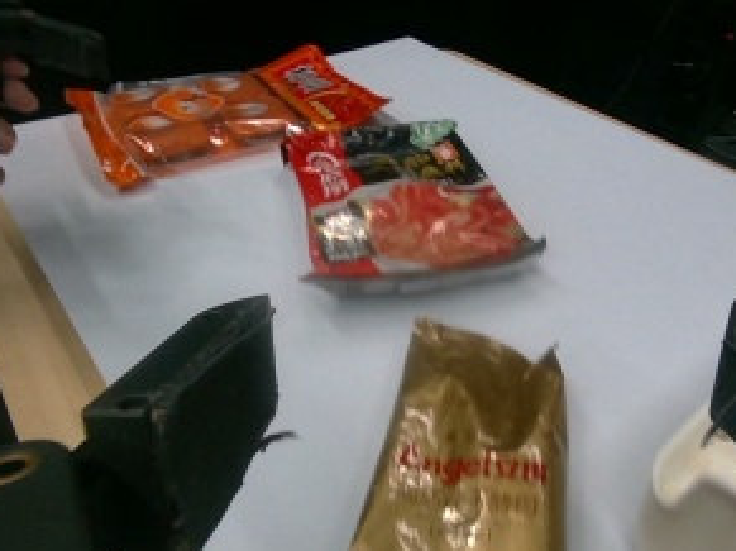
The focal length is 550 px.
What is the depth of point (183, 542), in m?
0.07
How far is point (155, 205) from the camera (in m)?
0.41
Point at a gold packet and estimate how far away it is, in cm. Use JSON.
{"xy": [474, 506], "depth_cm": 21.7}
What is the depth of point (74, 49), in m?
0.30
